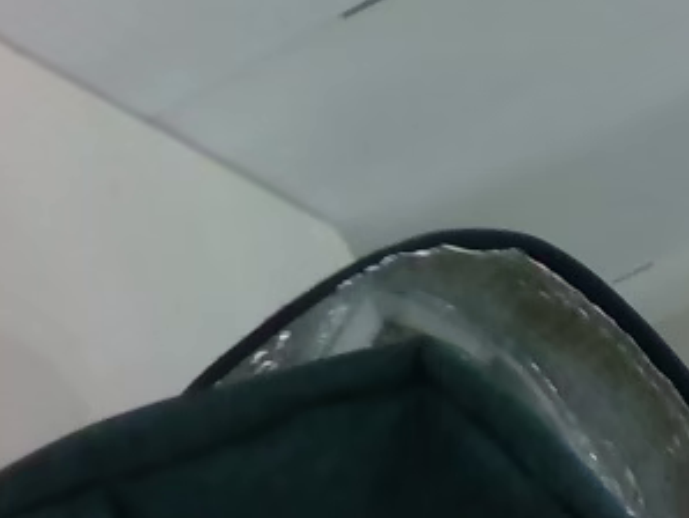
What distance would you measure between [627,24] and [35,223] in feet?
1.133

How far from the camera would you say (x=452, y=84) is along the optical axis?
2.301 ft

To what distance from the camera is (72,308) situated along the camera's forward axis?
0.484m

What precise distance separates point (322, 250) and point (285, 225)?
0.169 ft

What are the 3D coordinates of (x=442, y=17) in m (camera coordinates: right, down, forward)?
(0.044, -0.108, 0.628)

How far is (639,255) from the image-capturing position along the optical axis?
1.145 m

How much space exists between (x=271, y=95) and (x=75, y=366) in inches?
8.61

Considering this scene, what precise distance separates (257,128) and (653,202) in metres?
0.433

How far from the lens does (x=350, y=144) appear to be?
73.3cm

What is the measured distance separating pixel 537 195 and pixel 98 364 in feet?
1.594

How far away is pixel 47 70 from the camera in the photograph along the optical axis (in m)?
0.559

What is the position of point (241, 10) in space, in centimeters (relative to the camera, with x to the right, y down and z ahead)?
(-4.1, -9.9, 56.5)

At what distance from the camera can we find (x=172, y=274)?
1.915 ft

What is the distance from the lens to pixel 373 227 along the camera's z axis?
0.866m

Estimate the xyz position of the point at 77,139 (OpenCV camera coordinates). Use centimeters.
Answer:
(-10.3, -4.6, 55.7)

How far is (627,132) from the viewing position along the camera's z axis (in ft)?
2.823

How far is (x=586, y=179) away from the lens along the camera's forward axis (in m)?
0.916
